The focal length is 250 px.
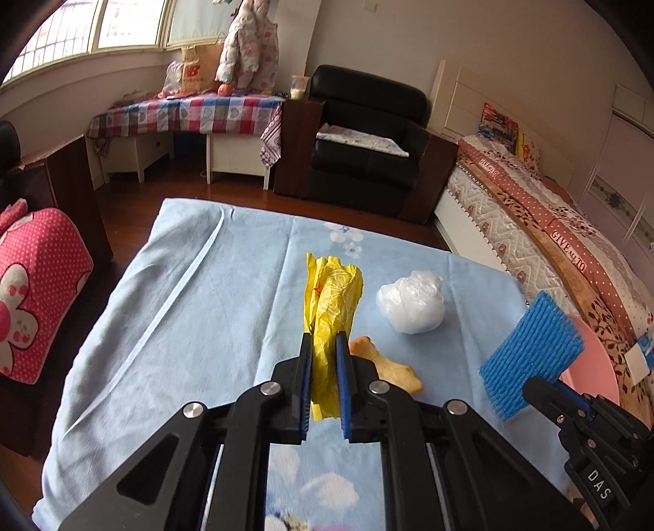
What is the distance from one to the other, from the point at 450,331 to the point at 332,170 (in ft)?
3.69

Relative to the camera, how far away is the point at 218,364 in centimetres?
17.8

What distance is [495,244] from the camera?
2.805ft

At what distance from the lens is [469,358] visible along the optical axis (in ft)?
0.74

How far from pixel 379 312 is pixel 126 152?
1771 millimetres

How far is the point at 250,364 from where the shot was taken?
18.5 cm

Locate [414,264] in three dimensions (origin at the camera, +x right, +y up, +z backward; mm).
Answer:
(112, 17, -305)

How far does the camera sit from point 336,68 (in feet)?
4.16

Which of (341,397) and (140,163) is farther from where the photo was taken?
(140,163)

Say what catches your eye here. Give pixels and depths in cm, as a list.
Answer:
- crumpled yellow wrapper [330,298]: 13.2 cm
- white plastic bag ball [412,302]: 20.8 cm
- light blue cloth [196,311]: 20.5 cm

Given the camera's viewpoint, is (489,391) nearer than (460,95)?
Yes

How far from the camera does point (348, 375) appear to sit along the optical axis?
0.09 m

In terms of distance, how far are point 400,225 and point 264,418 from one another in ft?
4.66

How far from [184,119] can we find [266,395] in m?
1.47

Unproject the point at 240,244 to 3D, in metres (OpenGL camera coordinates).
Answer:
(-0.096, 0.037, -0.271)

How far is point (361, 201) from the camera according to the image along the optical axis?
1.32m

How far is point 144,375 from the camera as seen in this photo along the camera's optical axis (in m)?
0.15

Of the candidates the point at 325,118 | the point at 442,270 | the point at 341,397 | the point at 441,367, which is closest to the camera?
the point at 341,397
